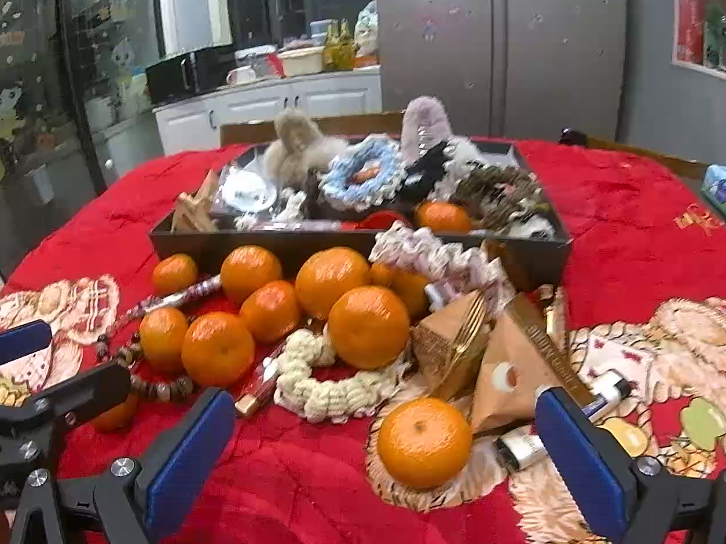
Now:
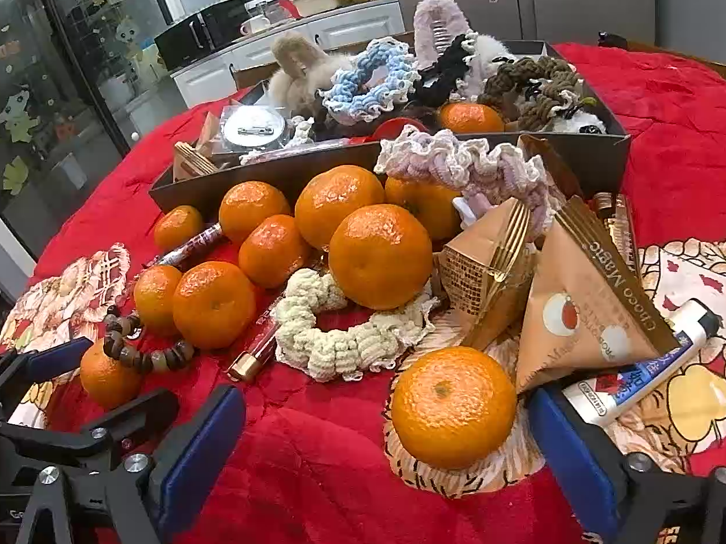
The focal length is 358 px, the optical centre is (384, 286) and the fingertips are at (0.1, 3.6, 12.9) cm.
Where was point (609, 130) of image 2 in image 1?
[556, 234]
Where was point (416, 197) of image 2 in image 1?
[397, 281]
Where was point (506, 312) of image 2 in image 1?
[463, 376]
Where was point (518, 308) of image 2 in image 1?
[472, 373]
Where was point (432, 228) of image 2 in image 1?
[410, 307]
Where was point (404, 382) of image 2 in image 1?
[390, 421]
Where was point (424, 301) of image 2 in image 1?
[399, 364]
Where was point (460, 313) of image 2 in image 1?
[427, 375]
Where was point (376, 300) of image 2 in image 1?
[364, 361]
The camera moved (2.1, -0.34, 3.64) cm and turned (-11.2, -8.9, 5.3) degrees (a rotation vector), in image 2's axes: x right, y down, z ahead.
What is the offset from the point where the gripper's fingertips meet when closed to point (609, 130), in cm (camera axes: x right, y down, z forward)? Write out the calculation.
Match in image 1: (556, 234)
Lens distortion: too large to triangulate
Depth ≈ 14.9 cm
Right of the camera ≈ 11.9 cm
Down from the camera ≈ -8.3 cm
From the fingertips = (right, down, depth) − fingertips = (11.9, -8.3, 14.9) − (0.1, 3.6, 12.9) = (11.8, -11.9, 2.0) cm
Between the fingers? no
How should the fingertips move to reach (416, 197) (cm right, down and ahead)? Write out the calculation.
Match in image 1: (397, 281)
Lens distortion: small
Corrected for the turn = (397, 281) rotated by (11.2, 8.9, -5.3) degrees = (451, 205)
Shift in x = 451 − 416 = 35 px
Pixels from centre = 451 − 384 = 67 px
Depth = (focal length × move right − pixels from centre × move ahead) / shift = (358 × 2.1 − 67 × 3.64) / 35 = (751.8 − 243.88) / 35 = 507.92 / 35 = 14.5 cm
Right of the camera = (x − centre x) × depth / focal length = (416 − 384) × 14.5 / 358 = 1.3 cm
Down from the camera = (y − centre y) × depth / focal length = (197 − 286) × 14.5 / 358 = -3.6 cm
From the fingertips = (right, down, depth) − fingertips = (1.3, -3.6, 14.5) − (0.1, 3.6, 12.9) = (1.2, -7.2, 1.6) cm
Between the fingers? no
